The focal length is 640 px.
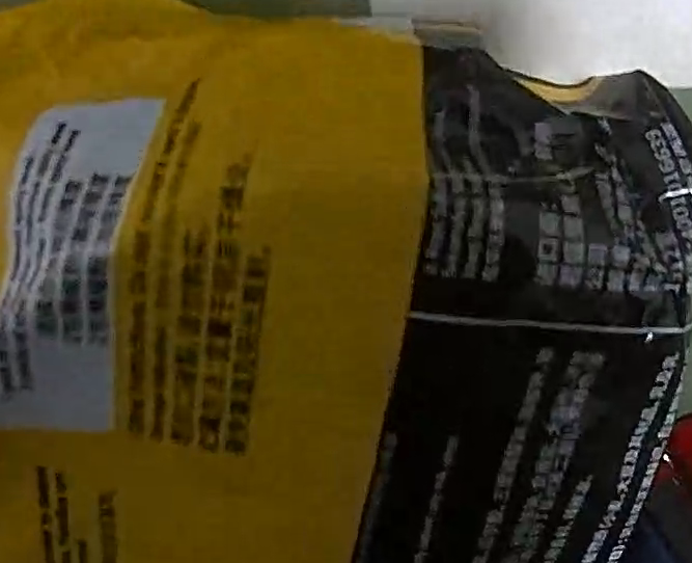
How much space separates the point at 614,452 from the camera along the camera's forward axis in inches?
2.46

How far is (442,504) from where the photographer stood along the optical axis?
0.062 metres

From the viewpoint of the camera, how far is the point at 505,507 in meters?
0.063

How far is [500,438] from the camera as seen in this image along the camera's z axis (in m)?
0.060
